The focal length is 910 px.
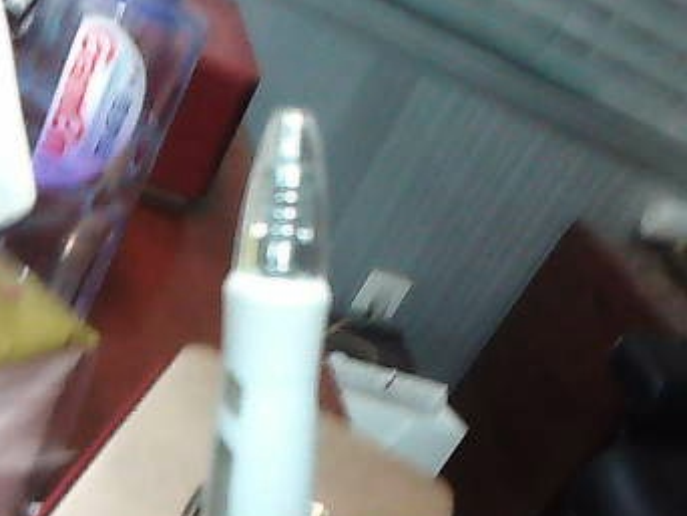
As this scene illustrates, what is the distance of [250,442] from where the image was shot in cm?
9.2

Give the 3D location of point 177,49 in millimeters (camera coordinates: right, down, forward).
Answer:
(-59, -74, 327)

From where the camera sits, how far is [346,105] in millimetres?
1384

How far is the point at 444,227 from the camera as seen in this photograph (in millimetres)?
1494

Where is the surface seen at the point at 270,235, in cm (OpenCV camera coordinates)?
(-0.7, -0.2, 9.1)

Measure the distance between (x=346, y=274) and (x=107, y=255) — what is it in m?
1.153

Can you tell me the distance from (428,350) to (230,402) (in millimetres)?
1521

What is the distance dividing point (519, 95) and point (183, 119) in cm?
97.7

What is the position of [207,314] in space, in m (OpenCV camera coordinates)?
(-0.073, 0.030, 0.485)

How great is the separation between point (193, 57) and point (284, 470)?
270 millimetres

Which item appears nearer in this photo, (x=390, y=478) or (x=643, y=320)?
(x=390, y=478)

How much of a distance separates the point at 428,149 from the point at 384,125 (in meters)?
0.082

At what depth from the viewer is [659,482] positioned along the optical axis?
1.061 metres

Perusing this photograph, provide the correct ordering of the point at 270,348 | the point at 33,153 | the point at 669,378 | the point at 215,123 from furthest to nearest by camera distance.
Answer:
the point at 669,378, the point at 215,123, the point at 33,153, the point at 270,348

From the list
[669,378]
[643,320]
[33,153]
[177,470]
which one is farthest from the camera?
[643,320]

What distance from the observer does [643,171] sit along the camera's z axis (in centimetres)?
150.9

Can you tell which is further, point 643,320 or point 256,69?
point 643,320

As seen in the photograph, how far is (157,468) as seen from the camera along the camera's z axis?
0.215 metres

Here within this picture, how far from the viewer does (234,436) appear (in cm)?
9.3

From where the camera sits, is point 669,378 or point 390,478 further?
point 669,378

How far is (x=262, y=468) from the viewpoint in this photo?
9.2 cm

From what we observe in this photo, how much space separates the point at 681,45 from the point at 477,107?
33.8 centimetres

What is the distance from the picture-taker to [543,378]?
4.662 feet
